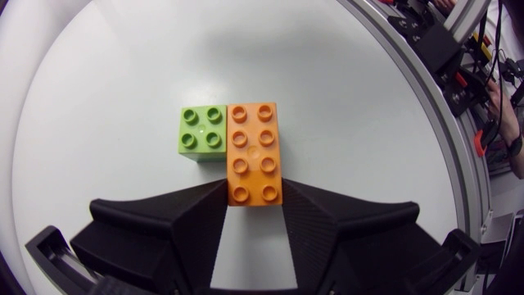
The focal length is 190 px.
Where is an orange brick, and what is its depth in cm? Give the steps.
Pixel: (254, 144)
Endpoints: (250, 103), (255, 205)
Size in pixels = √((255 − 250)² + (205 − 103)²) = 102 px
Physical size ≈ 6.3 cm
Depth = focal length × physical size ÷ size in pixels = 190 × 6.3 ÷ 102 = 11.7 cm
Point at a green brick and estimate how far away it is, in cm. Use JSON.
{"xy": [202, 138], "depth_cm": 11.4}
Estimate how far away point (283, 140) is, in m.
0.151
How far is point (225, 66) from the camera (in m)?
0.181
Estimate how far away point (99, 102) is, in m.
0.173
